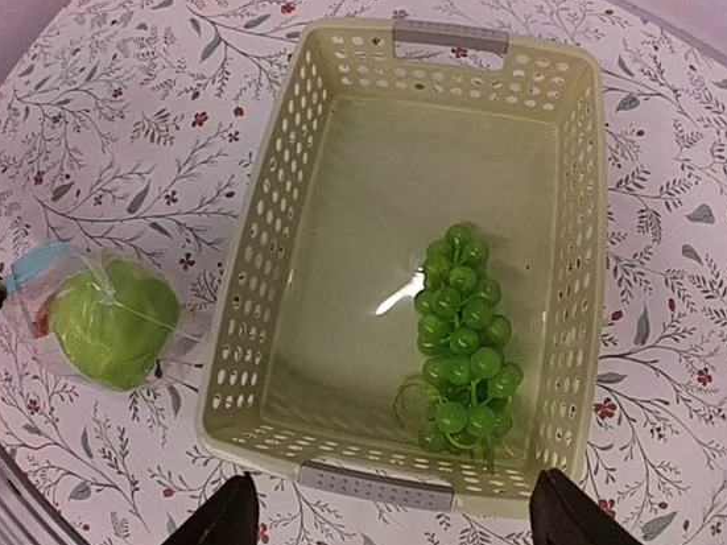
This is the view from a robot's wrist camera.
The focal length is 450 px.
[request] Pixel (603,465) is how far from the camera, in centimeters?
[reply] 26.7 cm
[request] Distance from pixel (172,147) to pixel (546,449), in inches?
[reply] 15.1 in
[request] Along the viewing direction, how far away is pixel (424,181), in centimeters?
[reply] 33.4 cm
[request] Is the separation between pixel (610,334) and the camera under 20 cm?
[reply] No
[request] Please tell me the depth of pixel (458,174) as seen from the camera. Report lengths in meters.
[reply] 0.331 m
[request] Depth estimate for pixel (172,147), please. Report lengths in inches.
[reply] 14.8 in
